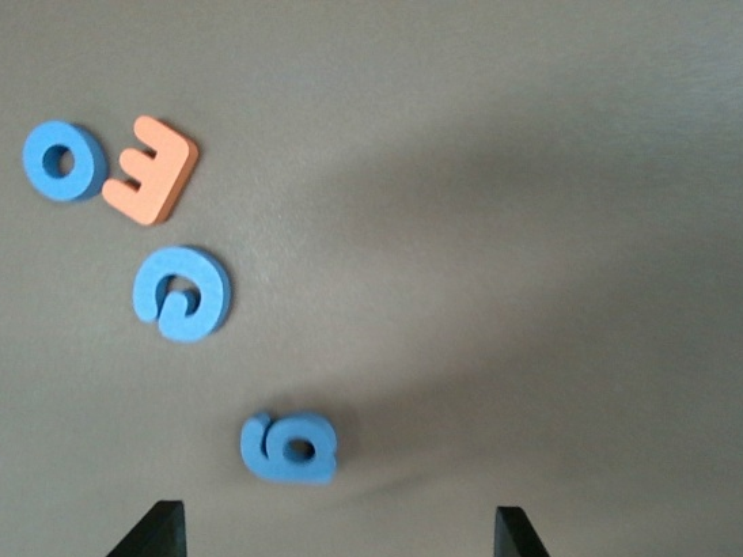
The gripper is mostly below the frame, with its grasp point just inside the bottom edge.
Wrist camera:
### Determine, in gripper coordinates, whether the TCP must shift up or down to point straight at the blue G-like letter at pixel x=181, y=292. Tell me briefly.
It's up in the gripper's frame.

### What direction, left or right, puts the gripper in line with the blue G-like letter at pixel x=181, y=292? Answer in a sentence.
Relative to the gripper, the blue G-like letter at pixel x=181, y=292 is on the left.

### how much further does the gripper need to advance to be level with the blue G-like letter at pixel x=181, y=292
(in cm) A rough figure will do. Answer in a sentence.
To be level with the blue G-like letter at pixel x=181, y=292, the gripper must still advance 1 centimeter.

